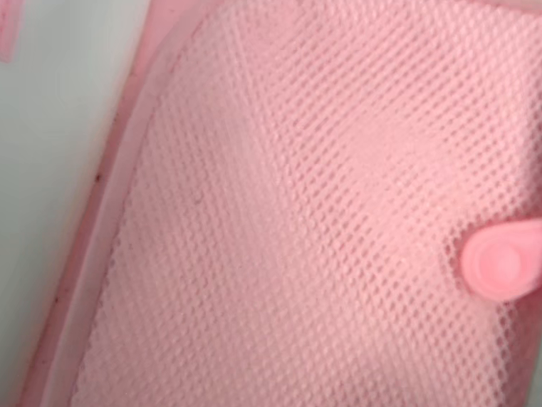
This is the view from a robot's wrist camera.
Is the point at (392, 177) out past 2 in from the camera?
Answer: yes
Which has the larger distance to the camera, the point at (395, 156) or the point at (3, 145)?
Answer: point at (3, 145)
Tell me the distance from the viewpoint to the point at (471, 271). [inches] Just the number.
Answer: 3.5
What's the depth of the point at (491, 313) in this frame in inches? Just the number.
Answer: 3.5
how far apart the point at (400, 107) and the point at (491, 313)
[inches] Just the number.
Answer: 1.7
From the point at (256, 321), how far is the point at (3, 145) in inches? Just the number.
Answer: 2.8
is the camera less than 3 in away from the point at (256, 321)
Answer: no
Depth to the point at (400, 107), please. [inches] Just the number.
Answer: 3.9
